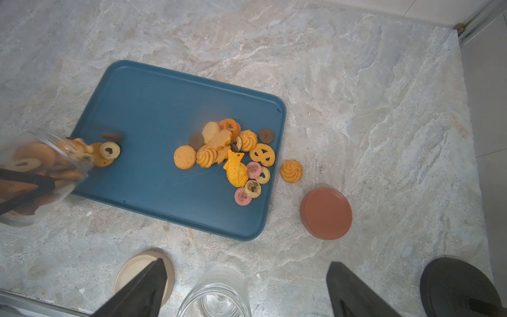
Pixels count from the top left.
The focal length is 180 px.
the reddish-brown lid_width ... 8.8 centimetres.
depth of the reddish-brown lid ... 30.0 centimetres.
